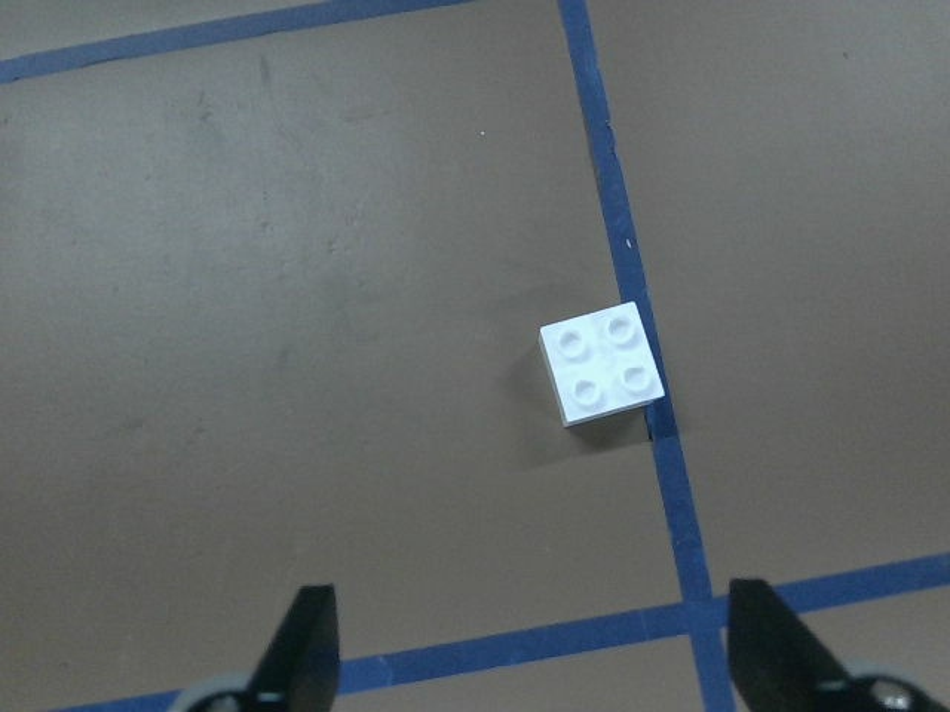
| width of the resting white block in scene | 0.032 m |
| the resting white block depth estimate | 0.217 m |
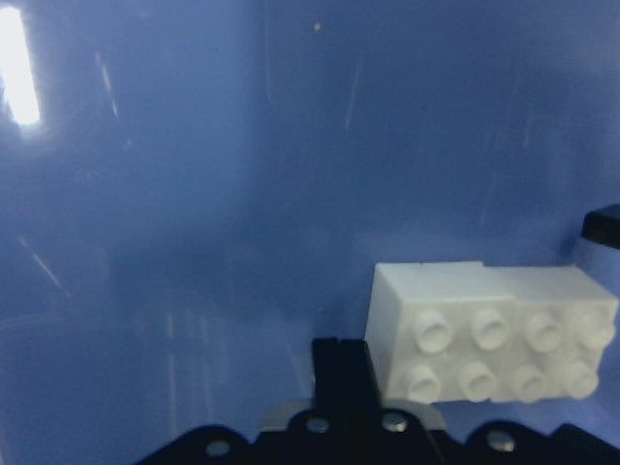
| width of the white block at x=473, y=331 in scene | 0.035 m |
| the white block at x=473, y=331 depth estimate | 0.146 m |
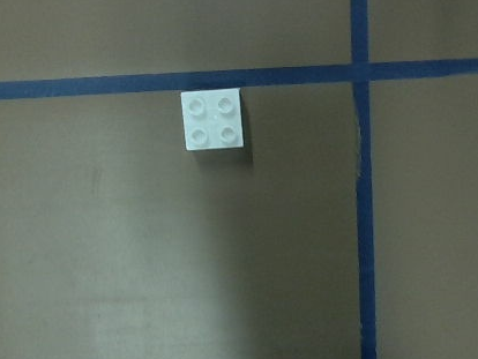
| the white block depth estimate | 0.294 m |
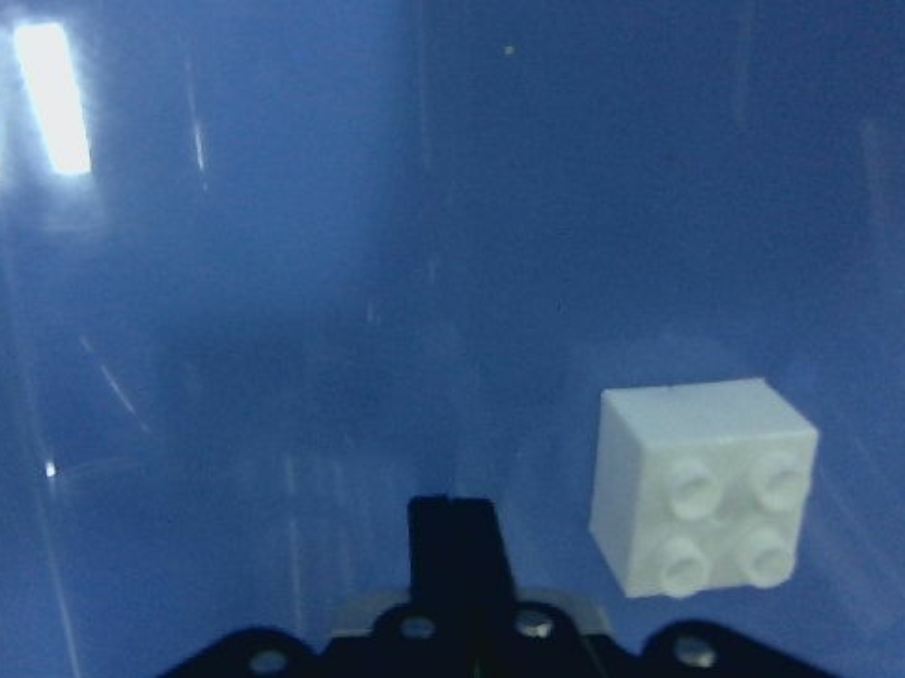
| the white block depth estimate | 0.147 m |
